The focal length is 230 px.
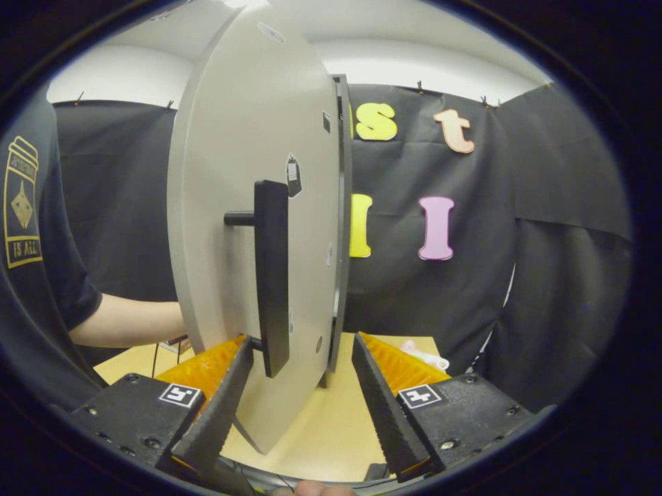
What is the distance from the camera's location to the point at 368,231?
3.466ft

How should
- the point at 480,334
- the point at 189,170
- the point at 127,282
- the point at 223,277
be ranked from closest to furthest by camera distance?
the point at 189,170
the point at 223,277
the point at 127,282
the point at 480,334

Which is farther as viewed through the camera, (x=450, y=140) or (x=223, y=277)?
(x=450, y=140)

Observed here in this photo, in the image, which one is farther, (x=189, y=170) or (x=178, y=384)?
(x=189, y=170)

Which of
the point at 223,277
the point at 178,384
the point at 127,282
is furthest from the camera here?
the point at 127,282

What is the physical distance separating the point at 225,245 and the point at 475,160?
1218 mm

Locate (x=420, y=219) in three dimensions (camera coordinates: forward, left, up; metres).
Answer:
(0.989, -0.427, 0.154)

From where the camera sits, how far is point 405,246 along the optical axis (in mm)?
1014

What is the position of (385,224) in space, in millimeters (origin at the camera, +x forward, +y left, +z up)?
(1034, -263, 125)

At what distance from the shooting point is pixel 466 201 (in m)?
0.91

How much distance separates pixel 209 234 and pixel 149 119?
44.17 inches

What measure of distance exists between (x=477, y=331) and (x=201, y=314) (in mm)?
1253

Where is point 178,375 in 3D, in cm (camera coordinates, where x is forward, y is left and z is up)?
(7.5, 7.5, -7.5)

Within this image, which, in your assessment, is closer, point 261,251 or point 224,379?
point 224,379

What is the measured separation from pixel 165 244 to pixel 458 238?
1.36 metres

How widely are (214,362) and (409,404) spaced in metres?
0.10

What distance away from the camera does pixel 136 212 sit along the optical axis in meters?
0.67

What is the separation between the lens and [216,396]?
6.9 cm

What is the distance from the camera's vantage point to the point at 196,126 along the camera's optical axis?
3.66 inches

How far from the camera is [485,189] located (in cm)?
87.2

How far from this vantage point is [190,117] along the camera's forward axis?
86mm

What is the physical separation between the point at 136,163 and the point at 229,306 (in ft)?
3.33

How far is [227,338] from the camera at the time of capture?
135 millimetres
